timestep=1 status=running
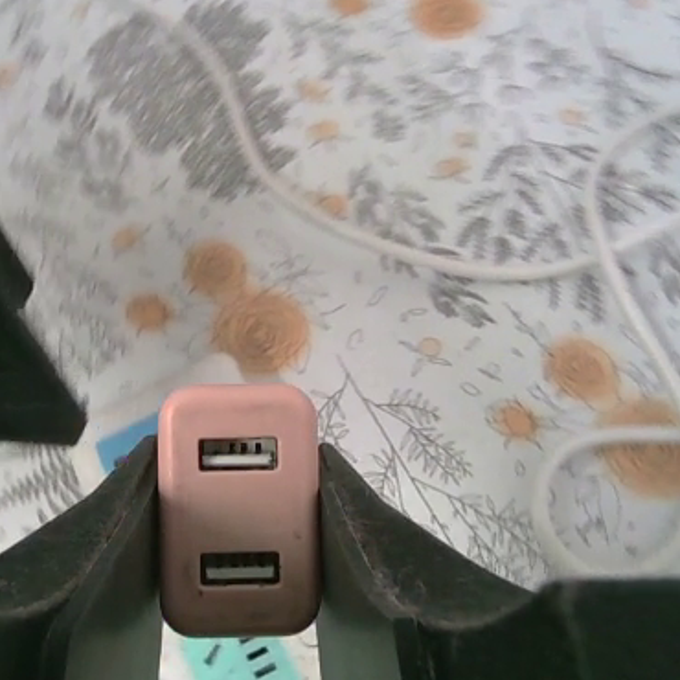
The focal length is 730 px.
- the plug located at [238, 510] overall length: 3.8 centimeters.
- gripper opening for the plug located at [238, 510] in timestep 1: 2.2 centimeters.
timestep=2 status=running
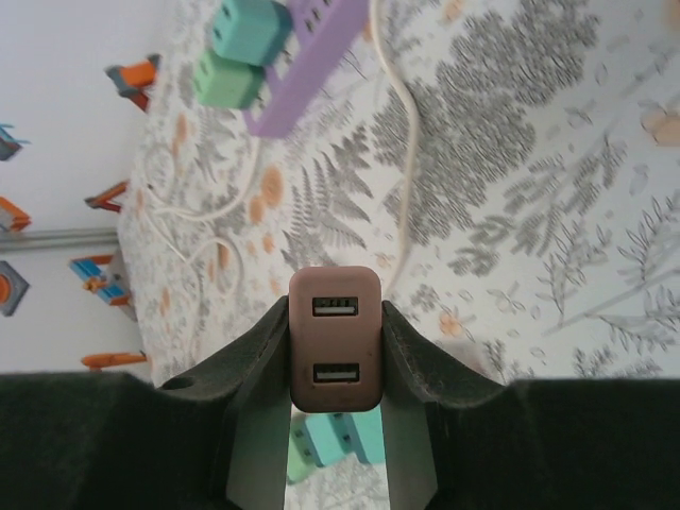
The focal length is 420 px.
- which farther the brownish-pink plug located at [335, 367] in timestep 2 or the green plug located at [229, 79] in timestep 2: The green plug.
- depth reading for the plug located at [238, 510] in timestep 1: 11.0 centimeters.
